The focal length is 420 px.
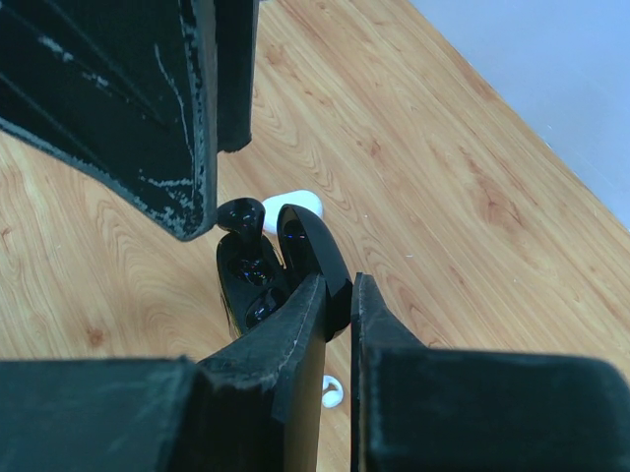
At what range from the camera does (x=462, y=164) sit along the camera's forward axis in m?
0.527

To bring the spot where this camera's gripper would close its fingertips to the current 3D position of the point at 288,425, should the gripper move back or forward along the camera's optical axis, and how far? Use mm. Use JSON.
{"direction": "back", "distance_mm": 72}

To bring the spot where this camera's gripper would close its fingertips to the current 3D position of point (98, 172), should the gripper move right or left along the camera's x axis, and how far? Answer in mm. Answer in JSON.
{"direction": "left", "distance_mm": 58}

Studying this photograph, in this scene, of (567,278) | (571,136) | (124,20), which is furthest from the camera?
(571,136)

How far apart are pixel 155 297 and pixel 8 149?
21.5cm

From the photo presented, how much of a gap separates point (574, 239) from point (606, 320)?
0.104 meters

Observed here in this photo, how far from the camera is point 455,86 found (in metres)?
0.595

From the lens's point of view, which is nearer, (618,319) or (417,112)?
(618,319)

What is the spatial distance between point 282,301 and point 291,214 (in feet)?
0.104

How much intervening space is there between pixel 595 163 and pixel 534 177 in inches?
3.23

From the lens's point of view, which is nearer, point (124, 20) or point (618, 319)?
point (124, 20)

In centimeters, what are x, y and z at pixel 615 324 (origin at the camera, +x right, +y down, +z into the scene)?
(34.4, 10.2, 45.1)

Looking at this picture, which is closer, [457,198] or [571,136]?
[457,198]

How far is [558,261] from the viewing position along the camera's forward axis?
48.0cm

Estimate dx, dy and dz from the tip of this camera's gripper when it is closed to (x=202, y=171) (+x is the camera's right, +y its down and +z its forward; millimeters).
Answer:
(-35, -33, -40)

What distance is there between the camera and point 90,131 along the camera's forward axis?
10.0cm

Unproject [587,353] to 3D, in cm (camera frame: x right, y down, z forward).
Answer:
(29.4, 12.7, 43.0)

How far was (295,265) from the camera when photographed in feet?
0.496

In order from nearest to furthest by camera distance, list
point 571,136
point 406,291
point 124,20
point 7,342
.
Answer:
point 124,20, point 7,342, point 406,291, point 571,136

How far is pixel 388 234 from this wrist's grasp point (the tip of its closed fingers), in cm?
32.1

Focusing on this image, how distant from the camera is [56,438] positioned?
33mm

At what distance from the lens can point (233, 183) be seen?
0.460 meters

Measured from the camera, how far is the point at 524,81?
1.847ft

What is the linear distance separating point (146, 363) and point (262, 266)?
118 mm

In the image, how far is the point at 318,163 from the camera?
0.490m

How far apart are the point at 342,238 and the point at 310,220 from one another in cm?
29.7

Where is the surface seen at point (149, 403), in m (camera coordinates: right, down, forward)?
(-0.014, 0.014, 0.036)
